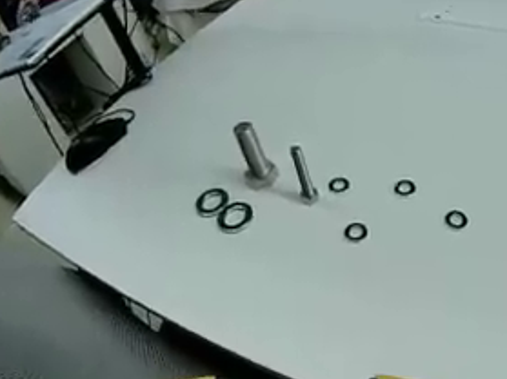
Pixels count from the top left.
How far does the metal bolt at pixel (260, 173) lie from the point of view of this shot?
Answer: I'd estimate 37.4 cm.
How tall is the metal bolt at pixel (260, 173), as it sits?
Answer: It stands 6.6 cm high.
